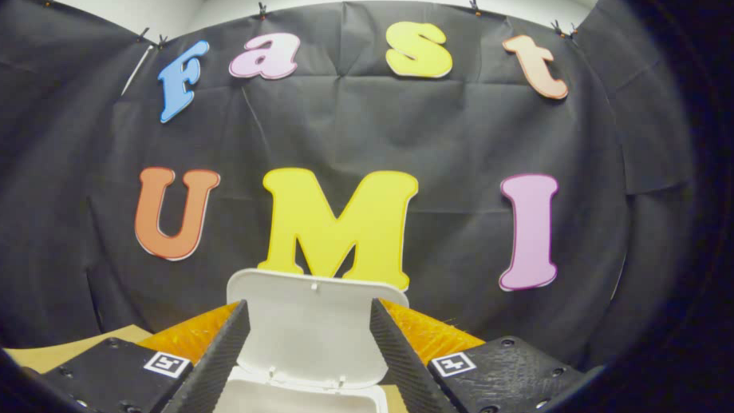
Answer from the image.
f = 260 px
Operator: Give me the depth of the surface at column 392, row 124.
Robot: 0.573 m
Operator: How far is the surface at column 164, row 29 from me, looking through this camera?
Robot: 0.798 m
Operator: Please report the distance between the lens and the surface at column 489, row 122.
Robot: 0.555 m
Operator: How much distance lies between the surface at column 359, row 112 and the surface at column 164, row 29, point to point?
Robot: 1.549 m
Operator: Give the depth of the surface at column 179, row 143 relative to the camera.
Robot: 0.587 m
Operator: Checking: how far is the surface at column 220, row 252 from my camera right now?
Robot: 0.552 m
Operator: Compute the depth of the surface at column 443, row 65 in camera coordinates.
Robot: 0.570 m
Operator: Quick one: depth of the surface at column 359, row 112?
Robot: 0.578 m
